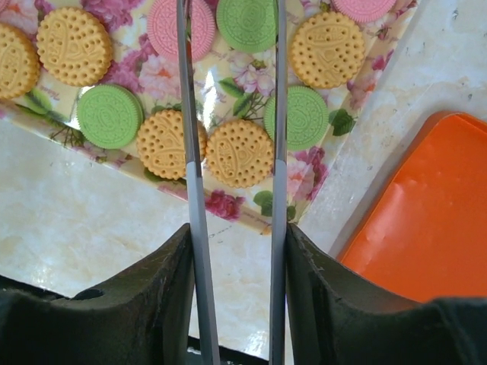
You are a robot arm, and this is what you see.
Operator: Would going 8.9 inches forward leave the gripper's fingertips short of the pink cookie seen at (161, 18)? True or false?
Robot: False
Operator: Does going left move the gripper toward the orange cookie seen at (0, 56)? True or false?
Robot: True
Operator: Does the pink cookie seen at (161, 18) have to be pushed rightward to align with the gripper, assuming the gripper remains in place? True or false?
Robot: True
